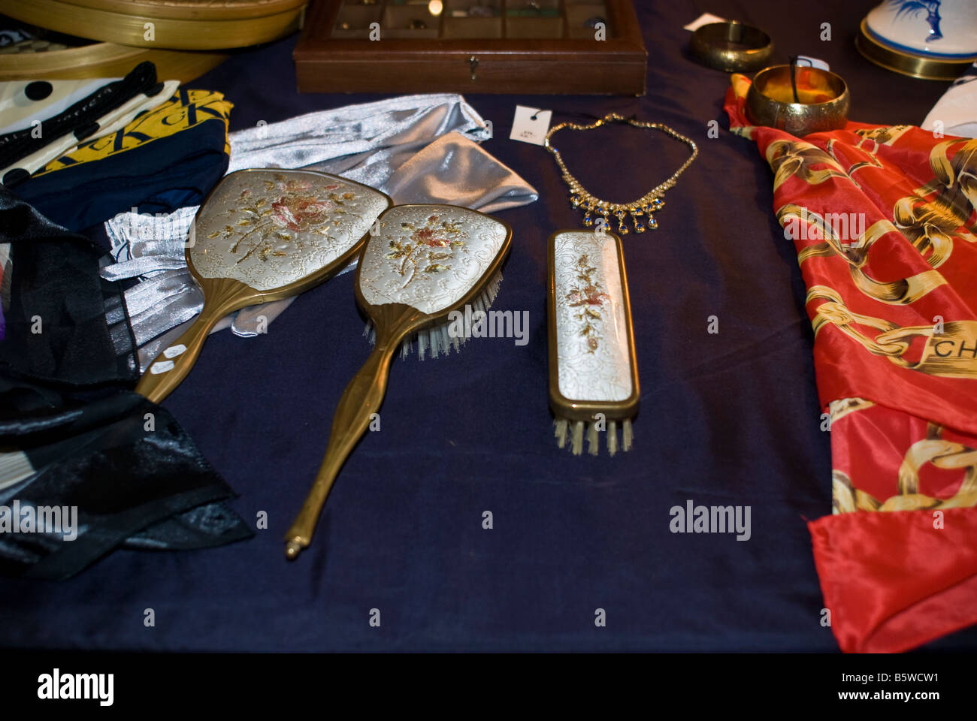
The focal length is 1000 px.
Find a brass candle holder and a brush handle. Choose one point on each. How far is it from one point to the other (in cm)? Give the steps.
Brass candle holder: pixel (798, 100), depth ≈ 99.4 cm
Brush handle: pixel (352, 417), depth ≈ 71.4 cm
Gap across the image ≈ 50.4 cm
Depth gap = 99.4 - 71.4 = 28.0 cm
Straight-line distance = √(gap across the image² + depth gap²) = √(50.4² + 28.0²) = 57.7 cm
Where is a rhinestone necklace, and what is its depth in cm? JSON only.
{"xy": [619, 208], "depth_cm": 92.0}
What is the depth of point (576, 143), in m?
1.00
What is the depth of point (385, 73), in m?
1.02
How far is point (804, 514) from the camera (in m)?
0.70
